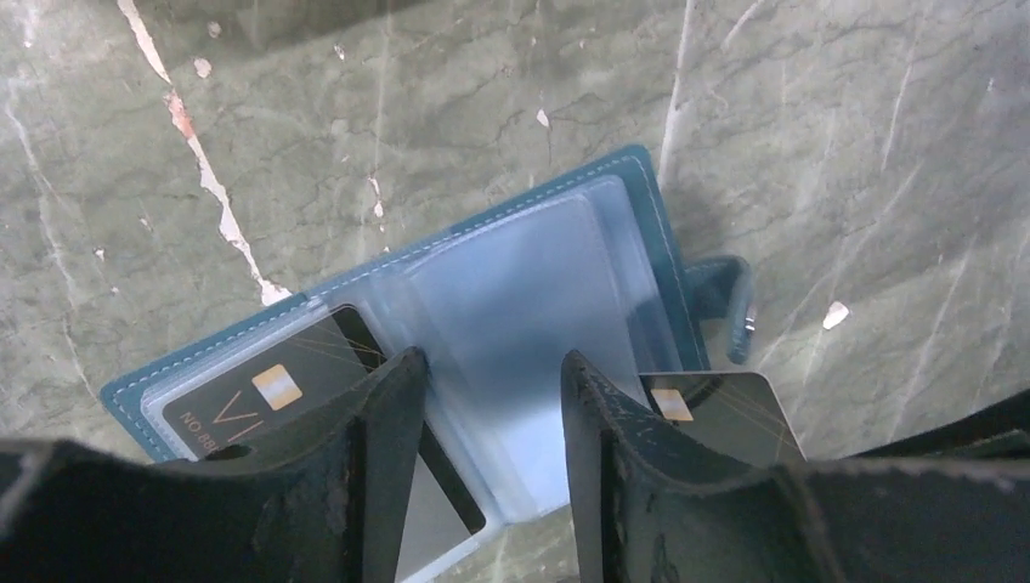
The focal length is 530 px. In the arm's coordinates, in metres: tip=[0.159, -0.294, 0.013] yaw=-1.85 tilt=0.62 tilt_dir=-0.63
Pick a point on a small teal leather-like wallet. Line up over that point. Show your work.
Small teal leather-like wallet: at (555, 276)
Going straight down, the gripper lands at: (489, 352)
Offset right in the picture ≈ 0.019 m
Offset up in the picture ≈ 0.022 m
Picture right, in the arm's axes = (cos(yaw), sin(yaw)) = (cos(-1.85), sin(-1.85)) = (-0.276, -0.961)
Picture up, in the arm's axes = (-sin(yaw), cos(yaw)) = (0.961, -0.276)
Move = offset right * picture right + offset up * picture up = 0.019 * (-0.276, -0.961) + 0.022 * (0.961, -0.276) = (0.016, -0.024) m
New position = tip + move = (0.159, -0.294) + (0.016, -0.024) = (0.175, -0.318) m
Distance to move = sqrt(0.016^2 + (-0.024)^2) = 0.029 m
Lined up before the move (within 0.02 m)? 0.029 >= 0.02, so no
